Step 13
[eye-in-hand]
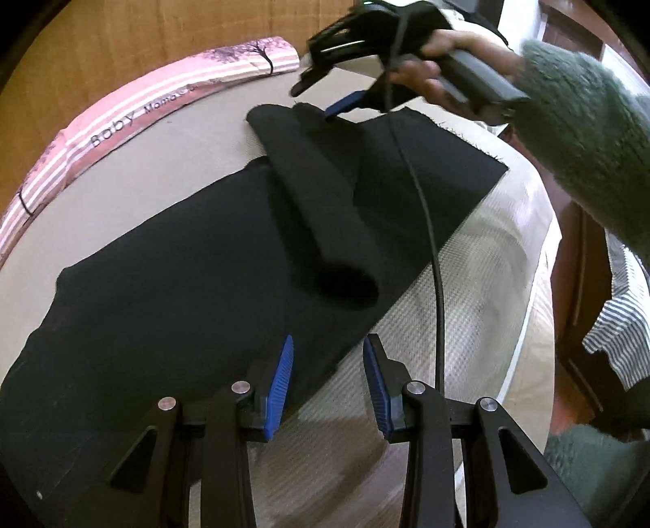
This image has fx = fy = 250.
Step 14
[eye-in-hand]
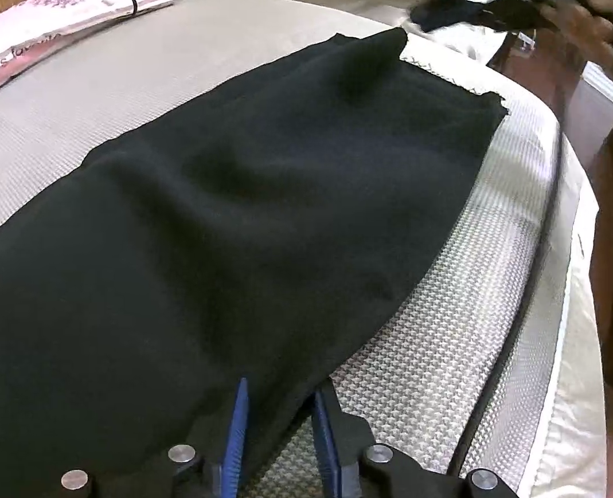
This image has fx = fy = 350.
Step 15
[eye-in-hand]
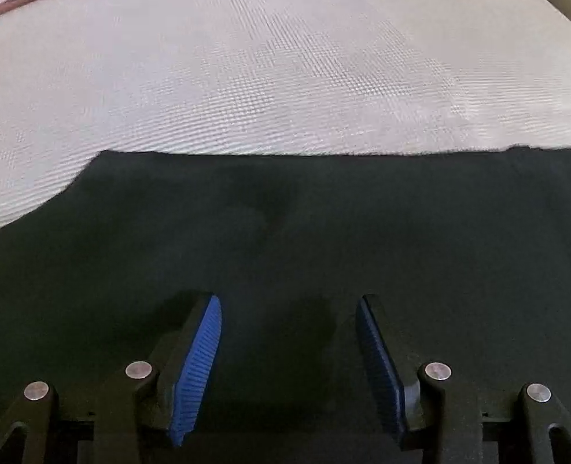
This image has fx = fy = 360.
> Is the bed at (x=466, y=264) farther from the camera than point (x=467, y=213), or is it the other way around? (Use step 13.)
point (x=467, y=213)
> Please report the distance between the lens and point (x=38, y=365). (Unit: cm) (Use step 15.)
11.5
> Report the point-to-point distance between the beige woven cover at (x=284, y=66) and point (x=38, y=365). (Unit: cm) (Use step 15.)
22.3
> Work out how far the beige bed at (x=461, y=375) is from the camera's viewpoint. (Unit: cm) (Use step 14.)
12.9
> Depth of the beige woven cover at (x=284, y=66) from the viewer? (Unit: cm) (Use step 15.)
22.2
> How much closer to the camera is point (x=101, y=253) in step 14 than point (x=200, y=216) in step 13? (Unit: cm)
3.7
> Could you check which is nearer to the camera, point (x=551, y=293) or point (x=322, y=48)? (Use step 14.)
point (x=551, y=293)
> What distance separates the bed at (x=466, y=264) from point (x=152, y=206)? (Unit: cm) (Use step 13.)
31.1
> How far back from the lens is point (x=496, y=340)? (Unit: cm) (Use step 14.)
14.1
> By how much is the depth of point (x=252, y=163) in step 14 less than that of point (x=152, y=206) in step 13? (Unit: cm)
3.2
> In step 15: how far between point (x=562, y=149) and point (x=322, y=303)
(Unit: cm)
22.7
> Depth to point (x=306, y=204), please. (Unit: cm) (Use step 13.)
18.2
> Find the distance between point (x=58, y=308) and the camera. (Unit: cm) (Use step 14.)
12.7
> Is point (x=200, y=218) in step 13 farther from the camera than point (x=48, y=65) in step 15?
no
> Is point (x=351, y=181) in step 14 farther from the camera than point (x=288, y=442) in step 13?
yes
